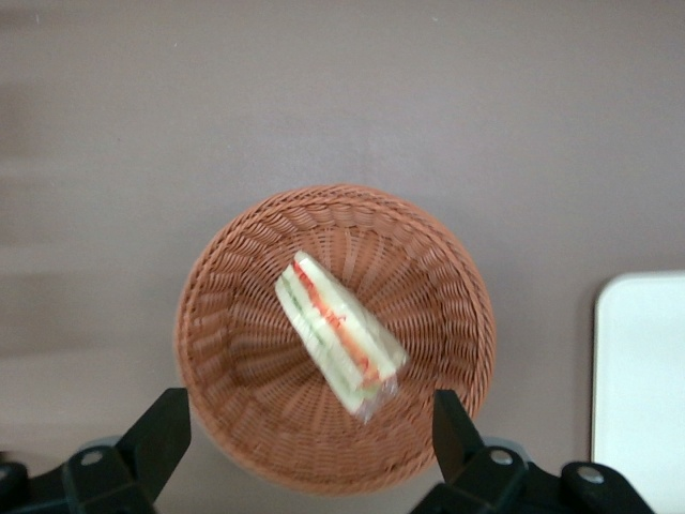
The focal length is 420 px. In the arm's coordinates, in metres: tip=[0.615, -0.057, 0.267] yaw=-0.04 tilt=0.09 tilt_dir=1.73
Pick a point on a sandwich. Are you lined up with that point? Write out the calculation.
Sandwich: pixel (337, 345)
Where the gripper would land: (333, 309)
Offset right in the image ≈ 0.004 m
Offset up in the image ≈ -0.026 m
Image right, in the arm's axes = (cos(yaw), sin(yaw)) = (cos(-0.04), sin(-0.04)) = (0.999, -0.040)
Image up, in the arm's axes = (-sin(yaw), cos(yaw)) = (0.040, 0.999)
Move = offset right * image right + offset up * image up = 0.004 * (0.999, -0.040) + (-0.026) * (0.040, 0.999) = (0.003, -0.026) m
Goal = tip + move = (0.615, -0.057) + (0.003, -0.026) = (0.618, -0.083) m
Distance to move = sqrt(0.003^2 + (-0.026)^2) = 0.026 m
Lined up (within 0.02 m)? 0.026 >= 0.02, so no
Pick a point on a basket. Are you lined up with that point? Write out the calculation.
Basket: pixel (236, 321)
Where the gripper would land: (333, 309)
Offset right in the image ≈ -0.102 m
Offset up in the image ≈ -0.027 m
Image right, in the arm's axes = (cos(yaw), sin(yaw)) = (cos(-0.04), sin(-0.04)) = (0.999, -0.040)
Image up, in the arm's axes = (-sin(yaw), cos(yaw)) = (0.040, 0.999)
Move = offset right * image right + offset up * image up = -0.102 * (0.999, -0.040) + (-0.027) * (0.040, 0.999) = (-0.103, -0.023) m
Goal = tip + move = (0.615, -0.057) + (-0.103, -0.023) = (0.512, -0.080) m
Distance to move = sqrt((-0.103)^2 + (-0.023)^2) = 0.106 m
Lined up (within 0.02 m)? 0.106 >= 0.02, so no
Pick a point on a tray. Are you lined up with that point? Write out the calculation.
Tray: pixel (643, 386)
Where the gripper would land: (333, 309)
Offset right in the image ≈ 0.321 m
Offset up in the image ≈ -0.101 m
Image right, in the arm's axes = (cos(yaw), sin(yaw)) = (cos(-0.04), sin(-0.04)) = (0.999, -0.040)
Image up, in the arm's axes = (-sin(yaw), cos(yaw)) = (0.040, 0.999)
Move = offset right * image right + offset up * image up = 0.321 * (0.999, -0.040) + (-0.101) * (0.040, 0.999) = (0.317, -0.114) m
Goal = tip + move = (0.615, -0.057) + (0.317, -0.114) = (0.932, -0.171) m
Distance to move = sqrt(0.317^2 + (-0.114)^2) = 0.337 m
Lined up (within 0.02 m)? 0.337 >= 0.02, so no
